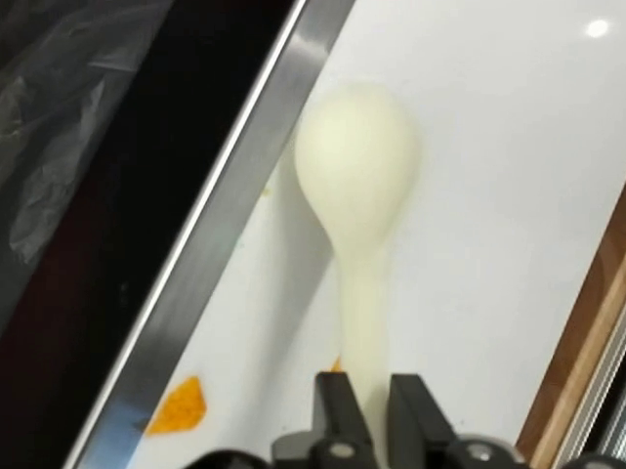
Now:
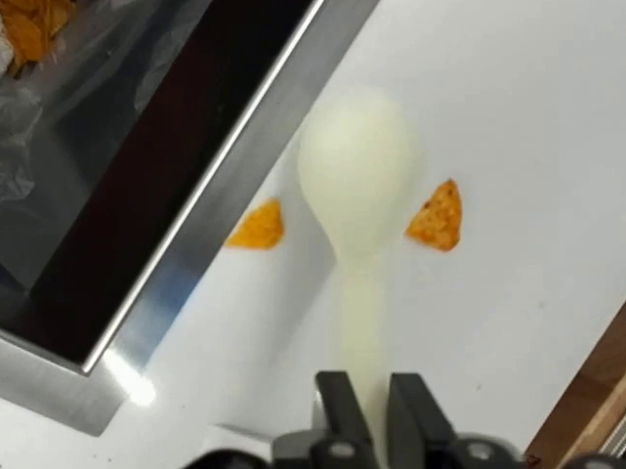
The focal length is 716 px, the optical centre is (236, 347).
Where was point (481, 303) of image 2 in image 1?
hidden
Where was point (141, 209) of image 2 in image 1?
[46, 401]
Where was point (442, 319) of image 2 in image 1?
hidden
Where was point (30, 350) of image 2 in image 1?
out of view
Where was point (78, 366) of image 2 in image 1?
out of view
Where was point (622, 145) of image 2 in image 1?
[513, 258]
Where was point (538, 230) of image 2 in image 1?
[451, 351]
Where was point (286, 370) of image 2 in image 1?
out of view
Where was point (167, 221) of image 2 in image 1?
[81, 419]
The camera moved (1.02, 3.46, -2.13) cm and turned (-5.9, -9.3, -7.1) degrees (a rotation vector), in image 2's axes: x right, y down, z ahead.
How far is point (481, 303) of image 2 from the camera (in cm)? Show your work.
In image 1: hidden, so can't triangulate
Depth by eye ≈ 29.5 cm
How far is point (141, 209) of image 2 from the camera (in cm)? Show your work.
In image 1: (46, 401)
Lens distortion: small
With the camera's turn undone = (46, 401) rotated by (5.9, 9.3, 7.1) degrees = (166, 311)
Parallax in y = 311 - 209 = 102 px
Pixels from centre = 311 - 347 = -36 px
Depth = (focal length · move down - pixels from centre · move ahead) / parallax = (716 · 3.46 - (-36) · (-2.13)) / 102 = (2477.36 - 76.68) / 102 = 2400.68 / 102 = 23.5 cm
